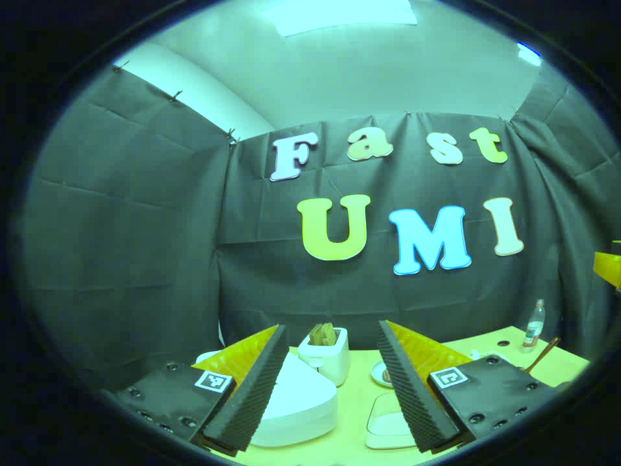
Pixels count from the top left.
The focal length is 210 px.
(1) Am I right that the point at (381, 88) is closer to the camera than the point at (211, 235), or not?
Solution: No.
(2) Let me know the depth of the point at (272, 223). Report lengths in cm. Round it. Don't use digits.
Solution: One hundred five centimetres.
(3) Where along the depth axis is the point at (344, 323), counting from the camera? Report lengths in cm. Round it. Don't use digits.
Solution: Eighty-two centimetres.
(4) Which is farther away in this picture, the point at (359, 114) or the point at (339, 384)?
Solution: The point at (359, 114).
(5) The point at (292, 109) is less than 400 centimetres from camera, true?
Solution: Yes.
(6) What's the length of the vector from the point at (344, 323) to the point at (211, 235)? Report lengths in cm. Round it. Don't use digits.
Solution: Ninety-one centimetres.
